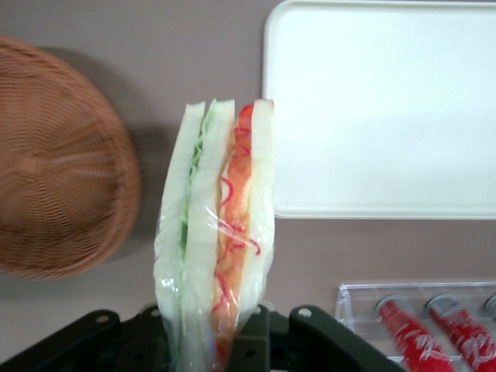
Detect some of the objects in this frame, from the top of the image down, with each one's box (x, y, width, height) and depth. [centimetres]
white tray: [264, 1, 232, 218]; 38.4 cm
brown wicker basket: [0, 36, 140, 242]; 40.3 cm
clear plastic container: [335, 282, 161, 90]; 49.3 cm
red soda can: [425, 294, 71, 78]; 38.0 cm
red soda can: [376, 295, 79, 77]; 37.5 cm

